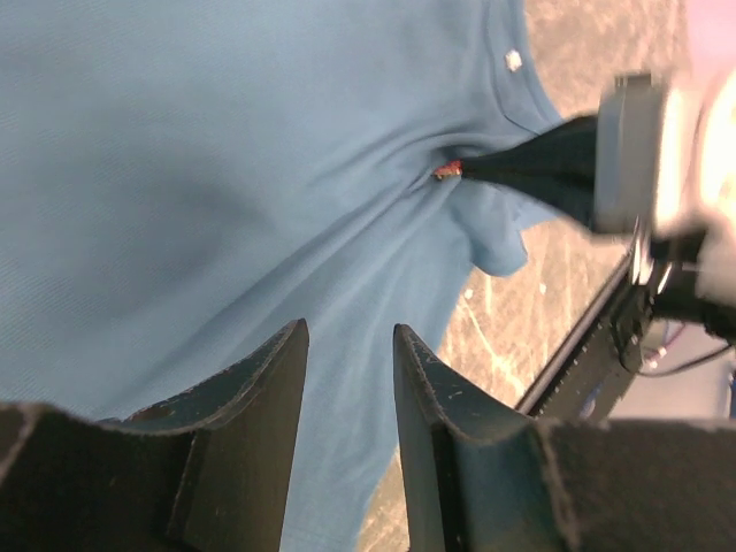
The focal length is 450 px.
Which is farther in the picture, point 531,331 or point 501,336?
point 531,331

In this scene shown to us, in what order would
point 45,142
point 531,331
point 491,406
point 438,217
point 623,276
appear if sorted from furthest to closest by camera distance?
point 623,276
point 531,331
point 438,217
point 45,142
point 491,406

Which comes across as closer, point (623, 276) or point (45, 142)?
point (45, 142)

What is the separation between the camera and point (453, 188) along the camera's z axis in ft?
1.066

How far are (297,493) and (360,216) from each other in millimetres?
173

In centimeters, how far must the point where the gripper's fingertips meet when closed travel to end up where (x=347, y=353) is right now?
13.6

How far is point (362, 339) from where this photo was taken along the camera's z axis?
11.28 inches

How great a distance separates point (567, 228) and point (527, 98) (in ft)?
0.442

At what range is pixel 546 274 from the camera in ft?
1.387

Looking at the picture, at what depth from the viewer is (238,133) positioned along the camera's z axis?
227 millimetres

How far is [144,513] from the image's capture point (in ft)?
0.165

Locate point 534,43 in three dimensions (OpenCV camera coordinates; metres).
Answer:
(0.140, -0.197, 0.373)

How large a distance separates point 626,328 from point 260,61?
0.497 meters

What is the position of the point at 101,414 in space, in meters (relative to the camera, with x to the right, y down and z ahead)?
(-0.120, 0.061, 0.202)

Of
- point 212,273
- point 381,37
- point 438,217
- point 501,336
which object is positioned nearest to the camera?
point 212,273

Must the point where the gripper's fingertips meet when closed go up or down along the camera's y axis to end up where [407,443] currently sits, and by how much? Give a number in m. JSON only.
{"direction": "down", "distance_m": 0.018}

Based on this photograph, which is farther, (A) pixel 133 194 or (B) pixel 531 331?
(B) pixel 531 331

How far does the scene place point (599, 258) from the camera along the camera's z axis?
48.5 cm

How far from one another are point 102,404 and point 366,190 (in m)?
0.182

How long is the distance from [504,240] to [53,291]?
0.293 metres

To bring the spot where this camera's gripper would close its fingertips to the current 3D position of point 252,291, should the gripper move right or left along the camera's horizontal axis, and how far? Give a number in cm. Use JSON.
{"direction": "left", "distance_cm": 5.5}

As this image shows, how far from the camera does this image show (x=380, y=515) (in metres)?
0.323

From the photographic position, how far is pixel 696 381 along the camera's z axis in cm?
74.4

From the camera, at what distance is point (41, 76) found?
177mm

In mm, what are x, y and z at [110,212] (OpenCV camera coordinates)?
(-112, -29, 197)

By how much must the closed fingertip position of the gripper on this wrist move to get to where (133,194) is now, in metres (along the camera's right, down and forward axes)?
(-0.099, -0.056, 0.052)

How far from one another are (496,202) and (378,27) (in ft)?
0.499
